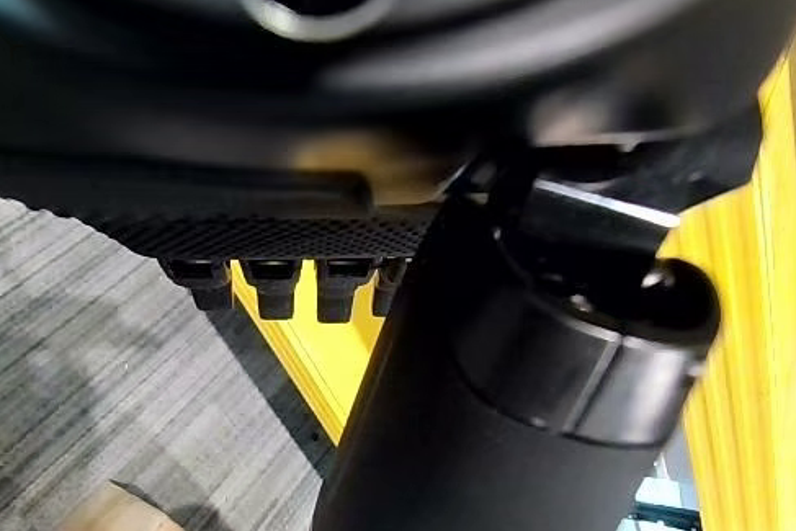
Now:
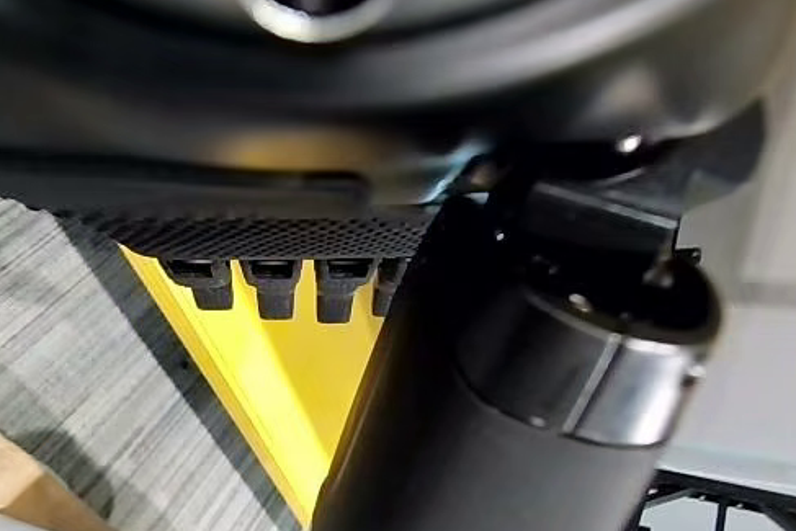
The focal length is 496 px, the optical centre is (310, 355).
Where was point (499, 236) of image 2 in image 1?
on the gripper
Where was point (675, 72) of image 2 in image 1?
on the gripper
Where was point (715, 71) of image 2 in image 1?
on the gripper
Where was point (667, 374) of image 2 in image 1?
on the gripper
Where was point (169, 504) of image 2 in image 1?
out of view
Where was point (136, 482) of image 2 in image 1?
out of view
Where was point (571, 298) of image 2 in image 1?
on the gripper
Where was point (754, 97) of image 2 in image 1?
on the gripper
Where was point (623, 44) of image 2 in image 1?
on the gripper
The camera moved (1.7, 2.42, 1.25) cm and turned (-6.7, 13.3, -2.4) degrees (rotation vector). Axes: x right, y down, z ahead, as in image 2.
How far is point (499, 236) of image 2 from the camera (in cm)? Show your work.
In image 1: it moves with the camera, so can't triangulate
Depth ≈ 5.3 cm
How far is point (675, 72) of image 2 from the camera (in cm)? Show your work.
In image 1: it moves with the camera, so can't triangulate
Depth ≈ 4.4 cm
